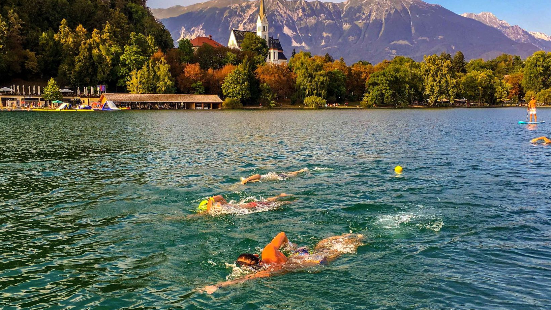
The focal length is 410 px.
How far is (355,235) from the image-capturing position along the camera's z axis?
12608 millimetres

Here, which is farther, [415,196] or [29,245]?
[415,196]

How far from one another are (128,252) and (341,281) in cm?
576

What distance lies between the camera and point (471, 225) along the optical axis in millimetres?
13588

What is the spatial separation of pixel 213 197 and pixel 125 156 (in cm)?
1582

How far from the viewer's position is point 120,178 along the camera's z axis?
69.3 feet

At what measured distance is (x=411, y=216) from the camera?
14513 millimetres

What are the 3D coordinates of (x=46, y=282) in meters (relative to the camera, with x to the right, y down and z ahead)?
(-5.15, 2.87, 9.34)

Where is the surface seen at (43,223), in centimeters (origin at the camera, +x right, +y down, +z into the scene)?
(-756, 224, 1356)

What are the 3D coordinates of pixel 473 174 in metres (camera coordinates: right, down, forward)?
(10.74, 1.03, 22.45)

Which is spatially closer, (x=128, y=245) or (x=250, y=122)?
(x=128, y=245)

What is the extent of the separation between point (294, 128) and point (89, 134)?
2398 cm

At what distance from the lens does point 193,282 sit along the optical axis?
378 inches

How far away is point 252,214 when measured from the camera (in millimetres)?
14927

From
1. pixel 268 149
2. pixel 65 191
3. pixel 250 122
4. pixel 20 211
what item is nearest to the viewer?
pixel 20 211

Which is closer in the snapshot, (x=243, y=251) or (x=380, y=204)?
(x=243, y=251)

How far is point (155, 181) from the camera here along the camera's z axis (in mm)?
20341

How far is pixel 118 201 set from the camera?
16.5 m

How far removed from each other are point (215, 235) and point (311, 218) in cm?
346

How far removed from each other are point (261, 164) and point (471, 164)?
1301cm

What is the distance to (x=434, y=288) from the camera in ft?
30.1

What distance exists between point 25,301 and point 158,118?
65.1 meters

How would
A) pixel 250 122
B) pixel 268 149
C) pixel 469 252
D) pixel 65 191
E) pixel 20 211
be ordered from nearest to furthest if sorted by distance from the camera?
1. pixel 469 252
2. pixel 20 211
3. pixel 65 191
4. pixel 268 149
5. pixel 250 122
